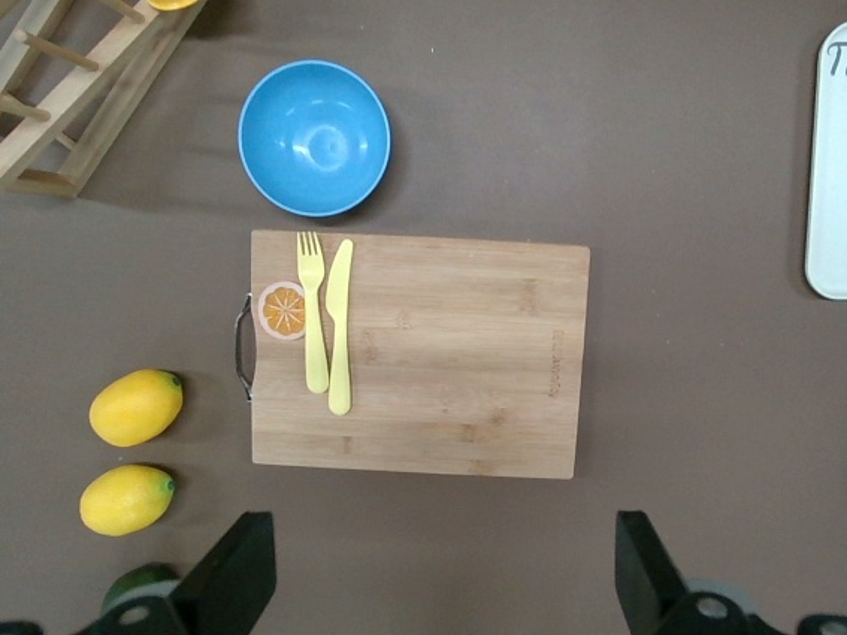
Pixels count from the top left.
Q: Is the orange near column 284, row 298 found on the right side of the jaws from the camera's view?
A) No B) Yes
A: A) No
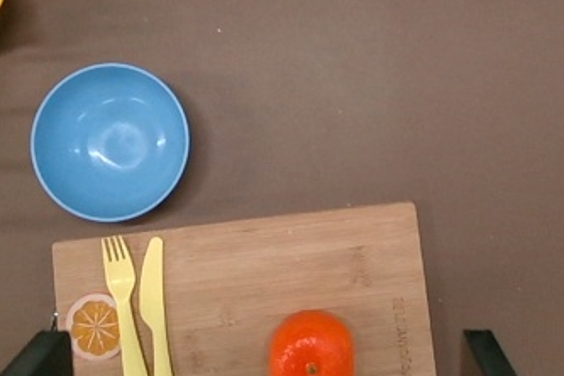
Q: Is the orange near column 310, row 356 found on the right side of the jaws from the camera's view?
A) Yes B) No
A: A) Yes
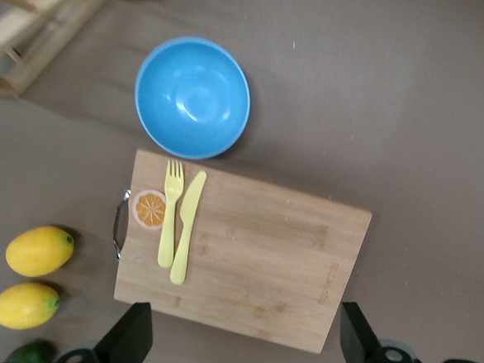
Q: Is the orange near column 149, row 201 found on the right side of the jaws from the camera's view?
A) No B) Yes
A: A) No
